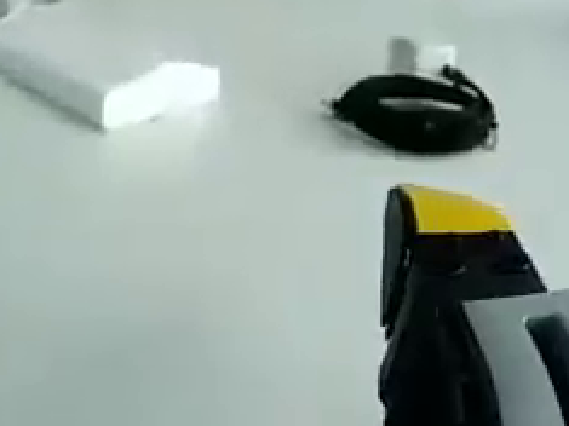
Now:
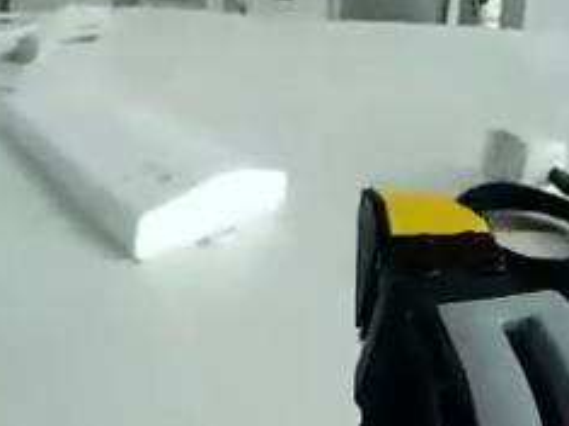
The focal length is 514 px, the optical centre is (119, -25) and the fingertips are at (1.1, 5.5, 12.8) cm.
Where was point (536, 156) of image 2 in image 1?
[426, 53]
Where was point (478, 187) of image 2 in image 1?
[376, 78]
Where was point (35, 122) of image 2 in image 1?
[15, 53]
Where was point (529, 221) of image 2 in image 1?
[424, 106]
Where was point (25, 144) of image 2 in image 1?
[7, 71]
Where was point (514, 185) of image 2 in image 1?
[409, 77]
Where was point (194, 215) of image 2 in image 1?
[149, 97]
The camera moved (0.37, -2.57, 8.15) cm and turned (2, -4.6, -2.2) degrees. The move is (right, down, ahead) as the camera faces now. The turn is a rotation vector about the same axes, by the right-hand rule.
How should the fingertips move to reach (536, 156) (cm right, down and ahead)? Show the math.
Same point in image 1: (426, 53)
Lens distortion: too large to triangulate
Depth by eye ≈ 19.4 cm
Right of the camera ≈ 22.3 cm
Down from the camera ≈ 9.7 cm
From the fingertips = (right, down, depth) - fingertips = (22.3, 9.7, 19.4) - (1.1, 5.5, 12.8) = (21.2, 4.2, 6.6) cm
Would closing now pinch that exact spot? no
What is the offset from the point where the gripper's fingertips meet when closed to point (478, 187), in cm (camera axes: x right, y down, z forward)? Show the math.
Same point in image 1: (376, 78)
Lens distortion: too large to triangulate
Depth by eye ≈ 19.8 cm
Right of the camera ≈ 18.3 cm
Down from the camera ≈ 10.8 cm
From the fingertips = (right, down, depth) - fingertips = (18.3, 10.8, 19.8) - (1.1, 5.5, 12.8) = (17.2, 5.3, 7.0) cm
Would closing now pinch that exact spot? no
